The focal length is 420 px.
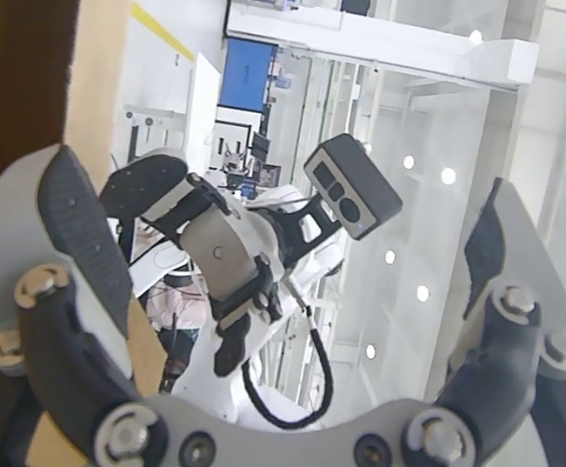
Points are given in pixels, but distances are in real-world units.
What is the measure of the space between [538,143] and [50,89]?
542.3 centimetres

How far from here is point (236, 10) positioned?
5.491 meters

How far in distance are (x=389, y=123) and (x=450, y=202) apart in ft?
5.765

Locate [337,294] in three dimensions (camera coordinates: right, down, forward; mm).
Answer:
(951, 1036, 7438)

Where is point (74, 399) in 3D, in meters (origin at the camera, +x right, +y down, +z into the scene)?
(-0.033, 0.026, 0.070)

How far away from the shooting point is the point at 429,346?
615.1 cm

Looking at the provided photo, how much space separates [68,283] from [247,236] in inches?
8.14

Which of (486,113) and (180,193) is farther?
(486,113)

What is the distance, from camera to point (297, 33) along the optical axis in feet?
17.593

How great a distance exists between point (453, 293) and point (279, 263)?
604.0 centimetres

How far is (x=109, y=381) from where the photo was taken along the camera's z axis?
0.072 metres

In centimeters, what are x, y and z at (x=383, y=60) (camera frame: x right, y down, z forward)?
(132.9, -224.2, 515.9)

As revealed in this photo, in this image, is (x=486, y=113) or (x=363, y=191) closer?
(x=363, y=191)

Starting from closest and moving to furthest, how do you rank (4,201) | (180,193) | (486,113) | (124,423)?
(124,423), (4,201), (180,193), (486,113)

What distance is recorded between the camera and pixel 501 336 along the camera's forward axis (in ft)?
0.257

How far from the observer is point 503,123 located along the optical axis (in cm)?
499.8

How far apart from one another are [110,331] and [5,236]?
28mm

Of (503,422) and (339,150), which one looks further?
(339,150)

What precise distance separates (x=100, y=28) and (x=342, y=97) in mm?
7004

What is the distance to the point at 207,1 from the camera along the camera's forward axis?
4.591 m

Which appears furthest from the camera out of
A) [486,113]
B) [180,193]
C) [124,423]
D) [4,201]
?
[486,113]

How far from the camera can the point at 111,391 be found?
0.232 feet

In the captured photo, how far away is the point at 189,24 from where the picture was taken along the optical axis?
3951 millimetres
